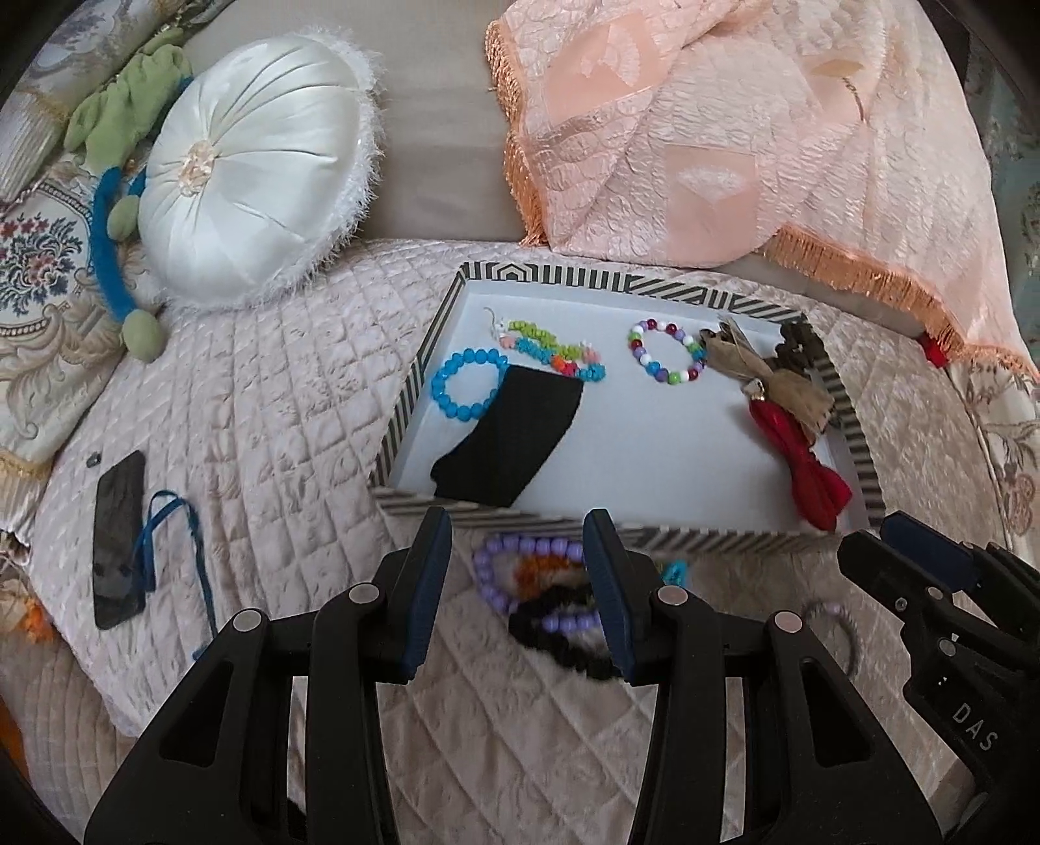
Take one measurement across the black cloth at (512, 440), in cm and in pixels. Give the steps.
Actual size ≈ 4.5 cm
Edge pixels: (482, 417), (542, 464)
Size in the image = √((542 - 482)² + (464 - 417)²) = 76 px
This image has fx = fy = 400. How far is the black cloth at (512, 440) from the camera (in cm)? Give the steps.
Depth = focal length · actual size / size in the image = 400 · 4.5 / 76 = 23.7 cm
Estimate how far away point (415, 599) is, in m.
0.078
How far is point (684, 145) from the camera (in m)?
0.311
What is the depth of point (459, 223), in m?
0.470
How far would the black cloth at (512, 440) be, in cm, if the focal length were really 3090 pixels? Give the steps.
Depth = focal length · actual size / size in the image = 3090 · 4.5 / 76 = 183.0 cm
